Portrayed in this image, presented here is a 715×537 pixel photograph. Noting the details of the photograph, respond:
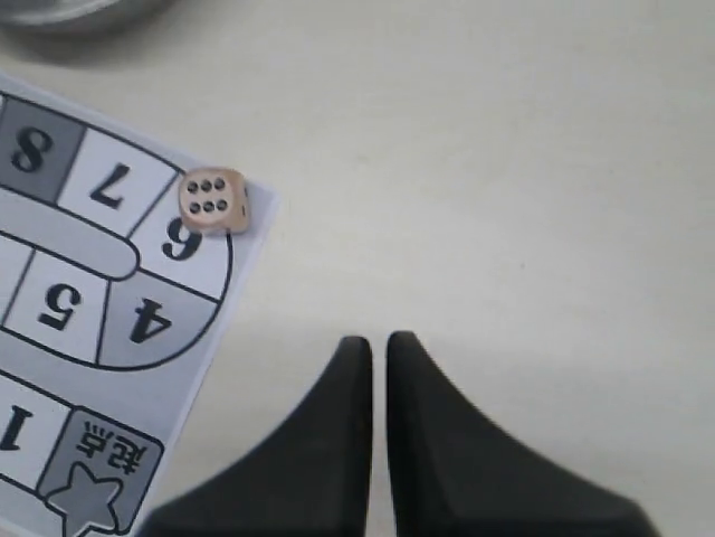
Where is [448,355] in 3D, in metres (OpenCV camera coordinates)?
(0.048, 0.056, 0.287)

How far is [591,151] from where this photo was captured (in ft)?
0.956

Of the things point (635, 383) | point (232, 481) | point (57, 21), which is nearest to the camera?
point (232, 481)

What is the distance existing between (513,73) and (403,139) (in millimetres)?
68

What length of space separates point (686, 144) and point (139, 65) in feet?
0.956

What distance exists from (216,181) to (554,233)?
17.4 centimetres

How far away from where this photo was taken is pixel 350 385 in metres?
0.091

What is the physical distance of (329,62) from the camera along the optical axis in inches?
11.62

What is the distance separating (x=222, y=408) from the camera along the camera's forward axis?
0.942 ft

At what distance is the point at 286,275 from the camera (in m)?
0.291

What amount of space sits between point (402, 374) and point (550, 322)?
214 millimetres

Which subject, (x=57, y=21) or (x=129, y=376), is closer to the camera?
(x=57, y=21)

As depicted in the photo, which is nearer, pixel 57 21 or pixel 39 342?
pixel 57 21

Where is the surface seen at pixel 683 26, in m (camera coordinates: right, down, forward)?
(0.172, -0.116, 0.292)

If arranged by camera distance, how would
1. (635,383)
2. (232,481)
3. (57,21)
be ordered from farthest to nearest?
(635,383), (57,21), (232,481)

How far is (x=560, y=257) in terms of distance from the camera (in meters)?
0.289

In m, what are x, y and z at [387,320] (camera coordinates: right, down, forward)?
(0.016, 0.039, 0.289)

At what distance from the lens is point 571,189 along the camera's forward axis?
0.954 ft

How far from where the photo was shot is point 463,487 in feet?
0.197

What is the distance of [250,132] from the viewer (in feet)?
0.966

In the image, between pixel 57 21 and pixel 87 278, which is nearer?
pixel 57 21

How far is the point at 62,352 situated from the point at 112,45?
16.5 centimetres

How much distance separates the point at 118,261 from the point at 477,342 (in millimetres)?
193
